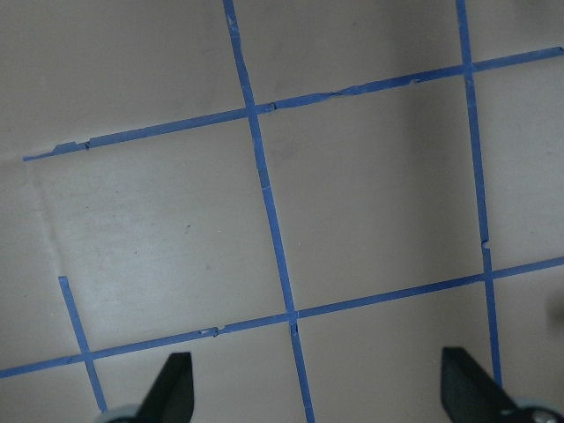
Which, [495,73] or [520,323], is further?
[520,323]

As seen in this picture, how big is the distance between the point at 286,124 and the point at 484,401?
36.3 centimetres

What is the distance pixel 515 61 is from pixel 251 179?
311 mm

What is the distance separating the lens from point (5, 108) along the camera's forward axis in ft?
1.40

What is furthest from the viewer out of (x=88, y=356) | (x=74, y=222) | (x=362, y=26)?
(x=88, y=356)

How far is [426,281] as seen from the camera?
1.590 feet

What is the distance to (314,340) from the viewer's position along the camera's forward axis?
0.49 meters

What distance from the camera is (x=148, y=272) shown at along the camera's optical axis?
1.535 ft

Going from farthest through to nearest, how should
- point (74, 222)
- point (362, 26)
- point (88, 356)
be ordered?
1. point (88, 356)
2. point (74, 222)
3. point (362, 26)

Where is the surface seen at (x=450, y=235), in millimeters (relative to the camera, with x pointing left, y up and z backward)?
(-193, -28, -475)

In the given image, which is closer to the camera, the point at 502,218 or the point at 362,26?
the point at 362,26

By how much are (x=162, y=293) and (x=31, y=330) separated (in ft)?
0.53

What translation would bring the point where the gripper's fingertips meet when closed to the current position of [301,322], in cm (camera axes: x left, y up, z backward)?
(-1.0, -7.4, -32.8)

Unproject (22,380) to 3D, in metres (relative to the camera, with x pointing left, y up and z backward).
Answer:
(0.313, -0.202, -0.488)

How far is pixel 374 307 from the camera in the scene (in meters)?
0.49

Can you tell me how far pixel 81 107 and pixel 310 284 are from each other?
31.5 cm

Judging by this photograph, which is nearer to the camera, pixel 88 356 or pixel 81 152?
pixel 81 152

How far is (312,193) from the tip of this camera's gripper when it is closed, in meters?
0.31

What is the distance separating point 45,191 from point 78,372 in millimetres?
219

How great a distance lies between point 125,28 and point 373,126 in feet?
0.91

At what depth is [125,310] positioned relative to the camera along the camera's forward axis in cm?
47.6

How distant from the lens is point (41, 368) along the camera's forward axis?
485mm

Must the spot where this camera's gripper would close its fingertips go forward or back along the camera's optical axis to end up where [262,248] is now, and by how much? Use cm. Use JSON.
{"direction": "forward", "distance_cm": 30.8}

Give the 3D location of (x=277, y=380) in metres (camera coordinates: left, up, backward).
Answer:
(0.008, -0.207, -0.502)

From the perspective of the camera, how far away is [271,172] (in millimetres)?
451

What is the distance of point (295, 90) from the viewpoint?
0.43 m

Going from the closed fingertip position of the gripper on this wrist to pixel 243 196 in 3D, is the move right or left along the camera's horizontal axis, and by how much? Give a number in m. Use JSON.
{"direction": "left", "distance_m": 0.056}
